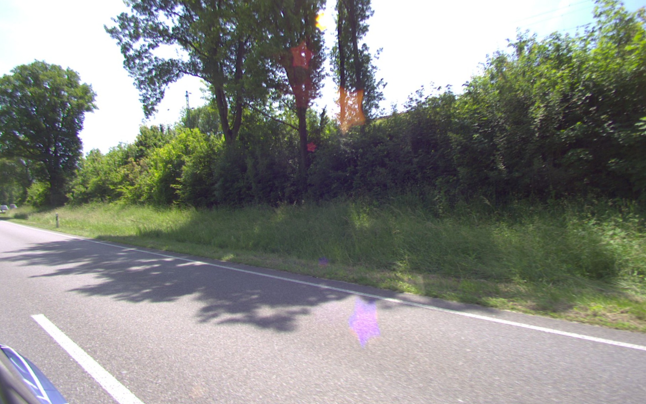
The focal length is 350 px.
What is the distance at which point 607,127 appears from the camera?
917 cm

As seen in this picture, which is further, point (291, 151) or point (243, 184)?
point (291, 151)

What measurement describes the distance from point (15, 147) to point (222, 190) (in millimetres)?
46247

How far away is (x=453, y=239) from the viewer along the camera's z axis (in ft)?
28.8

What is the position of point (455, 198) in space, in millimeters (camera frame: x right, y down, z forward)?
(4495, -115, 12187)

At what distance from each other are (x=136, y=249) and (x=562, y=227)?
1263cm

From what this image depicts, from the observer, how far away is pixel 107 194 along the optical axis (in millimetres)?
35864

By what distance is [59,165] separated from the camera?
5430cm

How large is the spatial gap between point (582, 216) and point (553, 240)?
1605mm

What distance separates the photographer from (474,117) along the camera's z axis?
13115mm

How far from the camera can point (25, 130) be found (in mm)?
47350

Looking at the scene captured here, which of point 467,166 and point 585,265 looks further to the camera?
point 467,166

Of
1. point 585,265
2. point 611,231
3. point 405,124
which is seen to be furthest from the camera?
point 405,124

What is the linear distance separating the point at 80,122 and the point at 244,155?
46.9 m

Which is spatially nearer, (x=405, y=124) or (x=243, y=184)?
(x=405, y=124)

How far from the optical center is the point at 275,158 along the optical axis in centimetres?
1993

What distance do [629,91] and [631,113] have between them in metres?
0.69

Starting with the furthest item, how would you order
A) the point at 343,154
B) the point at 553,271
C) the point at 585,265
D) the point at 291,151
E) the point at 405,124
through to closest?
the point at 291,151 → the point at 343,154 → the point at 405,124 → the point at 585,265 → the point at 553,271

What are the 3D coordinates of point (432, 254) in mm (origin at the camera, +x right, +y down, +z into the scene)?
(2543, 1189, 8305)

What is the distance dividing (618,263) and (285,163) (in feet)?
51.1

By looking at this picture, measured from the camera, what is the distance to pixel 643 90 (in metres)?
8.97

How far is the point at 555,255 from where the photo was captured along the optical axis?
24.7 feet

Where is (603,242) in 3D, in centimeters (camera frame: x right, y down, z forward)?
(574, 81, 742)
